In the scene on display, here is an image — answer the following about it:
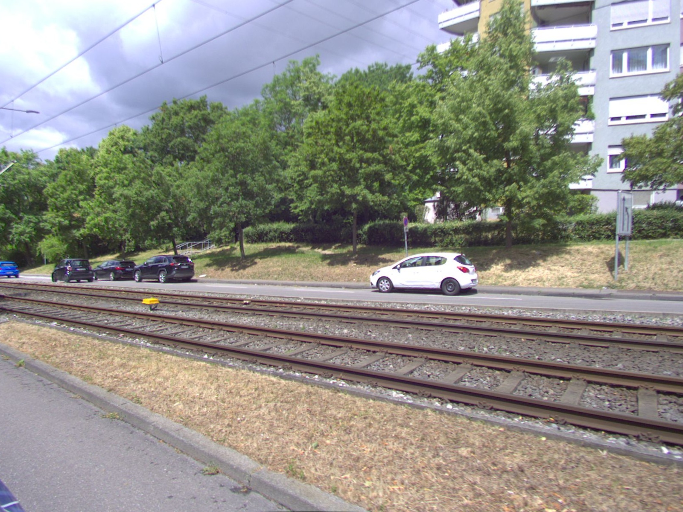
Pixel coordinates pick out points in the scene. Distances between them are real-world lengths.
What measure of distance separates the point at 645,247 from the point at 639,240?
99cm

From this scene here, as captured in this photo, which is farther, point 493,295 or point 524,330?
point 493,295

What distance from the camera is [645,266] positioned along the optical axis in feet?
52.0

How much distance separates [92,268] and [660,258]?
28.4 meters

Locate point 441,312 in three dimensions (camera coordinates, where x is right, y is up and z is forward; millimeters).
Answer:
(2282, -1261, 9998)

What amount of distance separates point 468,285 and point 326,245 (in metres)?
18.1

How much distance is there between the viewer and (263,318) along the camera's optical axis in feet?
33.5

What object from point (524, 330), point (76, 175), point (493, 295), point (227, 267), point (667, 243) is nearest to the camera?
point (524, 330)

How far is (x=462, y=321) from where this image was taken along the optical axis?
369 inches

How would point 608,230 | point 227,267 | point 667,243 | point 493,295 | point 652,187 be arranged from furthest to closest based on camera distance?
point 227,267, point 652,187, point 608,230, point 667,243, point 493,295

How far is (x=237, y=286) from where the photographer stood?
21779mm

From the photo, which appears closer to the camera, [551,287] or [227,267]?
[551,287]

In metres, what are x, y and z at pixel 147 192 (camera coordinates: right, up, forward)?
(-14.07, 4.51, 30.04)

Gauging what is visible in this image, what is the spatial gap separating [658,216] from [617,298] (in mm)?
9093

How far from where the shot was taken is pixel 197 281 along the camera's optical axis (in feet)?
84.3

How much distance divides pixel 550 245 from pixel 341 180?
35.0ft

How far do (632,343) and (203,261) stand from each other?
29.1 m

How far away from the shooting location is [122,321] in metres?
10.4

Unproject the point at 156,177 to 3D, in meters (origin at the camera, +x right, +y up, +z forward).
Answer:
(-13.66, 5.61, 30.47)

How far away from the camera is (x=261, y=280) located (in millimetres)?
23633

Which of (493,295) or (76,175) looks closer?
(493,295)

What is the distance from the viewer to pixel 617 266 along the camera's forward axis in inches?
612

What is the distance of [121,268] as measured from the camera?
27.9 m
